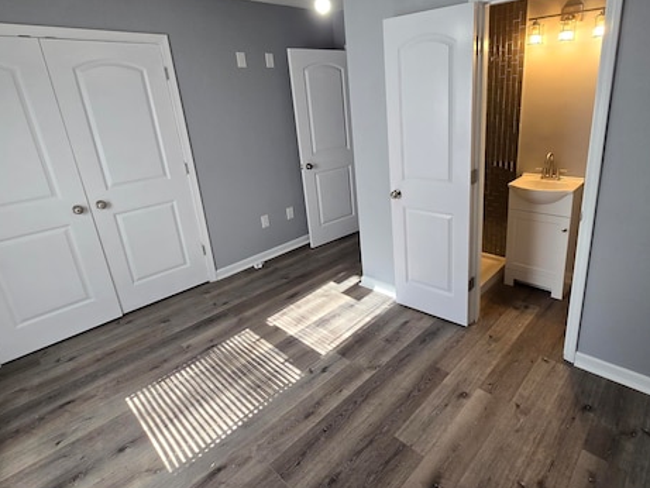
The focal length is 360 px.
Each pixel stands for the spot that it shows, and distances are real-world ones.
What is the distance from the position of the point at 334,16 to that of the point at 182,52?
1754 mm

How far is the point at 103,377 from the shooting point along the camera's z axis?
2.51 meters

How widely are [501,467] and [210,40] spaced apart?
3465 millimetres

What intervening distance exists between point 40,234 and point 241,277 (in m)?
1.46

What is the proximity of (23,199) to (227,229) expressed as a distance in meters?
1.39

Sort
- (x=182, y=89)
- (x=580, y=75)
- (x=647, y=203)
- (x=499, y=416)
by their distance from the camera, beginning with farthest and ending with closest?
(x=182, y=89) → (x=580, y=75) → (x=499, y=416) → (x=647, y=203)

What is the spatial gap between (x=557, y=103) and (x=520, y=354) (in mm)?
1857

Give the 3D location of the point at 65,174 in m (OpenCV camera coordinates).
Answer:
(-1.69, -0.49, 2.65)

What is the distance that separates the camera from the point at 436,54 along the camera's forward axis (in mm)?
1872

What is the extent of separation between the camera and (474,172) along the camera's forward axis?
2023 millimetres

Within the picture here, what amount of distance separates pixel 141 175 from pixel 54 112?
2.08ft

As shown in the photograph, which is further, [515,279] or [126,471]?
[515,279]

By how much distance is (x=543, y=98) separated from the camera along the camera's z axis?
8.21 feet

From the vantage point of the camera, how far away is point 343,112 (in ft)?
12.3

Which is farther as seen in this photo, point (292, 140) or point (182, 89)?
point (292, 140)

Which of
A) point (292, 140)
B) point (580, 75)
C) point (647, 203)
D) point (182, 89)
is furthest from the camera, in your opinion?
point (292, 140)

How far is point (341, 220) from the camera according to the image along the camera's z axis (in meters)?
4.12

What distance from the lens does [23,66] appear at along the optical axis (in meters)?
2.39

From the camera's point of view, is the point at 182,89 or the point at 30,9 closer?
the point at 30,9

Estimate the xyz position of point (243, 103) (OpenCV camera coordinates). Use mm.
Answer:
(-713, -1288, 3315)

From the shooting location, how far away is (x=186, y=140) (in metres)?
3.08

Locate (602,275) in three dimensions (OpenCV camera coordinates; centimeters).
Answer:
(143, 16, 170)

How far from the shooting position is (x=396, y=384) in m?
2.06
